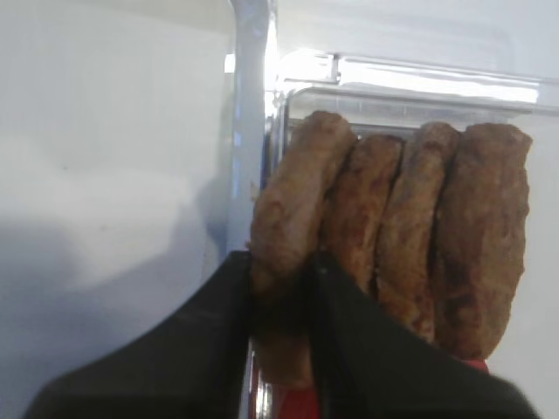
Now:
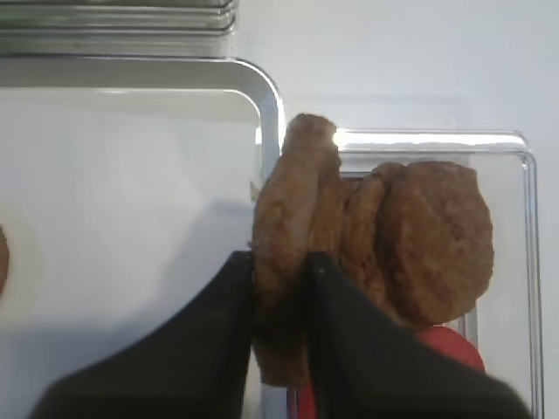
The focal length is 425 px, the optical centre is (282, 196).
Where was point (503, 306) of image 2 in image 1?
[522, 308]
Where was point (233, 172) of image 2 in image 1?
[191, 115]
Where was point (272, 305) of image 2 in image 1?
moved
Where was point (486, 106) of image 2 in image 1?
[538, 49]
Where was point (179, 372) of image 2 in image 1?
on the gripper
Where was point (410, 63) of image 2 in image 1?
out of view
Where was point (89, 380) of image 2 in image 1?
on the gripper
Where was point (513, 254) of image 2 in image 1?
[541, 245]
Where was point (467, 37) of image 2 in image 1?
out of view
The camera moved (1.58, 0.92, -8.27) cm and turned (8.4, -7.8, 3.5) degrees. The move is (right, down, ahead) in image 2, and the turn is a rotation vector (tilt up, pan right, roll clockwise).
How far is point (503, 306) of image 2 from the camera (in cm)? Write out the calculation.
Match in image 1: (522, 308)
Lens distortion: small
Corrected for the turn = (522, 308) rotated by (-8.4, 7.8, -3.5) degrees = (631, 373)
Disparity in x = 631 - 503 = 128 px
Pixels from centre = 631 - 282 = 349 px
Depth = (focal length × move right - pixels from centre × move ahead) / disparity = (425 × 1.58 - 349 × (-8.27)) / 128 = (671.5 - (-2886.23)) / 128 = 3557.73 / 128 = 27.8 cm
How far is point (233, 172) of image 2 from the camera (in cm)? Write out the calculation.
Match in image 1: (191, 115)
Lens distortion: small
Corrected for the turn = (191, 115) rotated by (-8.4, 7.8, -3.5) degrees = (248, 183)
Disparity in x = 248 - 233 = 15 px
Pixels from centre = 248 - 282 = -34 px
Depth = (focal length × move right - pixels from centre × move ahead) / disparity = (425 × 1.58 - (-34) × (-8.27)) / 15 = (671.5 - 281.18) / 15 = 390.32 / 15 = 26.0 cm
